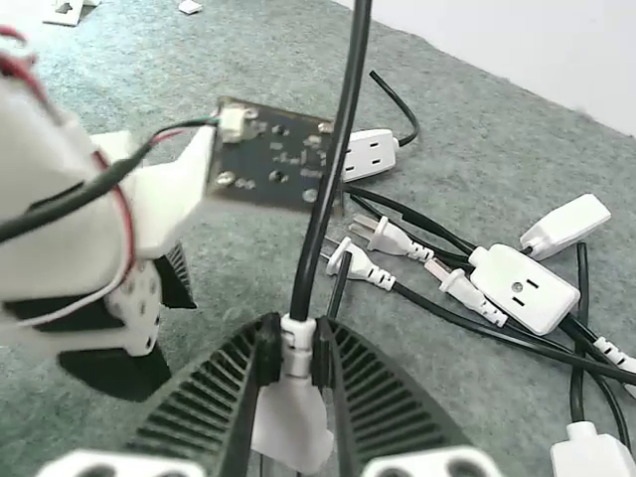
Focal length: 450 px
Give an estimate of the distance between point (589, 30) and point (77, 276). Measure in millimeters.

523 mm

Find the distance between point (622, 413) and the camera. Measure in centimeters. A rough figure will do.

27 cm

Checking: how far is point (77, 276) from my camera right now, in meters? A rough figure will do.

0.14 m

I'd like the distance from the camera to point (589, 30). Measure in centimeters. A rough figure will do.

46 cm

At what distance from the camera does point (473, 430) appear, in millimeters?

255 mm

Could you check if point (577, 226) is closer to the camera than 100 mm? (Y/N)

N

